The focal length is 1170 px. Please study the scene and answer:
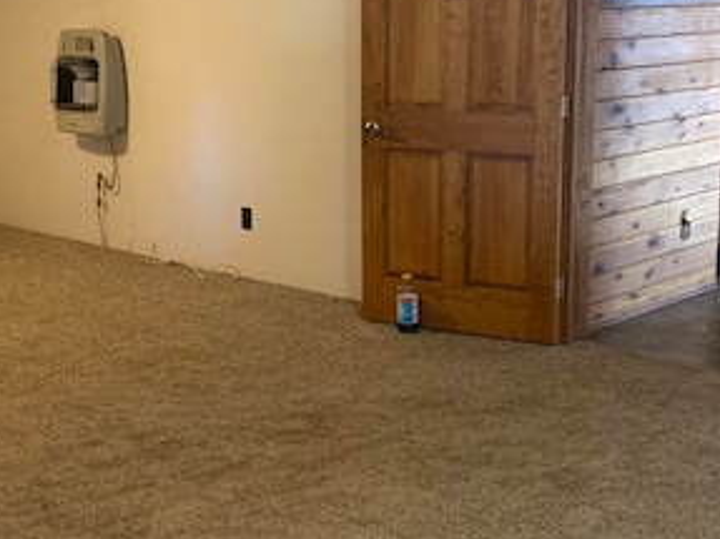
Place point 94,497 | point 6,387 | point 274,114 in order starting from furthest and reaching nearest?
point 274,114 → point 6,387 → point 94,497

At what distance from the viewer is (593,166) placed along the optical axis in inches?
195

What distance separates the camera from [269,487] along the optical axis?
136 inches

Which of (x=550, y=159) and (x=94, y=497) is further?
(x=550, y=159)

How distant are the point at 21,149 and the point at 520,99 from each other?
12.2ft

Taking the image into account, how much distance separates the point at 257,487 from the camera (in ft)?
11.4

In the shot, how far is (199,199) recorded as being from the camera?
618cm

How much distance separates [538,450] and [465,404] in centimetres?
45

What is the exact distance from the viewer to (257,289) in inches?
228

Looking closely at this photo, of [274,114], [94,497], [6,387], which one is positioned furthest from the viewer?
[274,114]

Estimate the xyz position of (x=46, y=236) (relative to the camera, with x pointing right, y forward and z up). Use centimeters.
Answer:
(-193, 706, 20)

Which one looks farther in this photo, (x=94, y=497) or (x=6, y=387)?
(x=6, y=387)

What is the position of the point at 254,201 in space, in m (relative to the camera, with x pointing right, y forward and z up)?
(-0.54, 5.91, 0.35)

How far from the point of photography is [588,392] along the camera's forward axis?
170 inches

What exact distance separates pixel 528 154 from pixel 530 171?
0.24ft

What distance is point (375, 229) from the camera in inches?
202

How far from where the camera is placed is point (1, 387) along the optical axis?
171 inches

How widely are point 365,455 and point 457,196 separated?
1557mm

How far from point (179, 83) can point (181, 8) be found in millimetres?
397

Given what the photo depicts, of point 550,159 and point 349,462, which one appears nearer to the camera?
point 349,462

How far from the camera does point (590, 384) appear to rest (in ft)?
14.4

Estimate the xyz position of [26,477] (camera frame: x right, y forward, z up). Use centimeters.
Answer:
(-102, 352, -64)

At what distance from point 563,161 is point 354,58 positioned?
3.76ft
